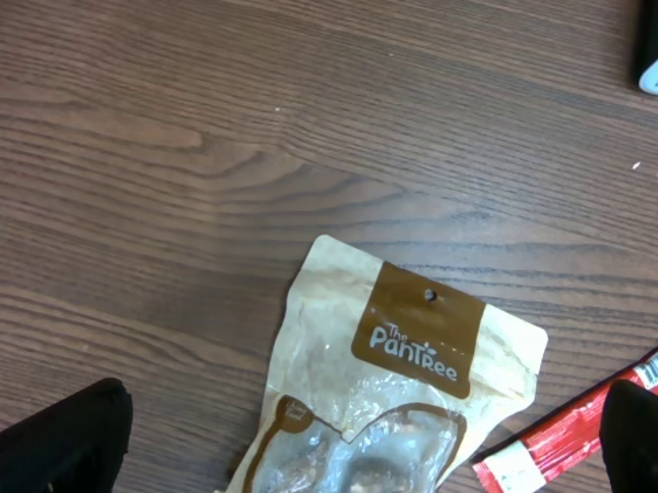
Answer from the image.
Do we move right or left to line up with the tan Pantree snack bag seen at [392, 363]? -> right
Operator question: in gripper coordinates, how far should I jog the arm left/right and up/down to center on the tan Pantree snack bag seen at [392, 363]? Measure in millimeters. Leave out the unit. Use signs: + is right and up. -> [18, -93]
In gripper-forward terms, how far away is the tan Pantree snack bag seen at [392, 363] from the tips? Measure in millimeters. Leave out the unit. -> 121
